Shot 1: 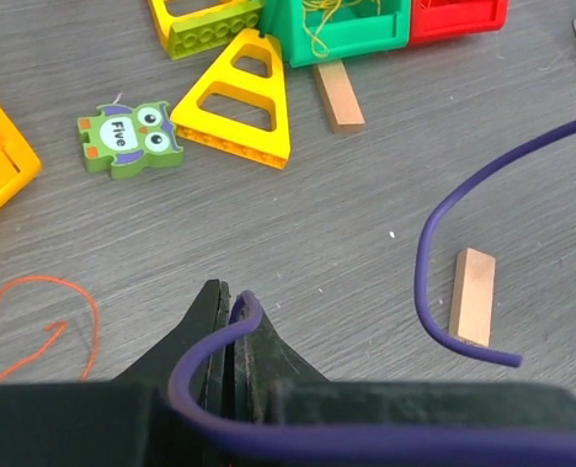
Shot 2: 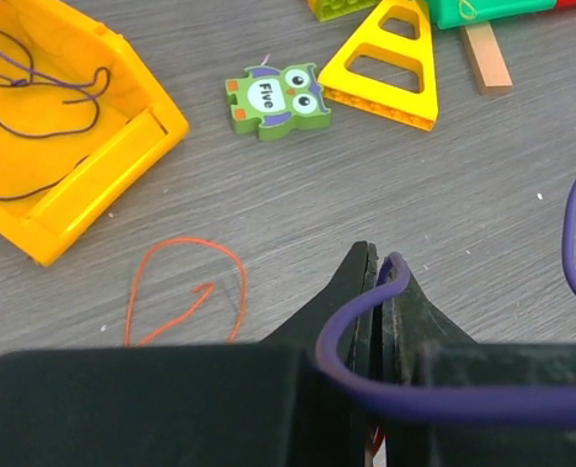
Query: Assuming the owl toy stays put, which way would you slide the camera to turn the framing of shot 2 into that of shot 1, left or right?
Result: Right.
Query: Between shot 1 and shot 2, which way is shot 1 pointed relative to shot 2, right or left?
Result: Right.
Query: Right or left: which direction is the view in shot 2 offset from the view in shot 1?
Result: Left.
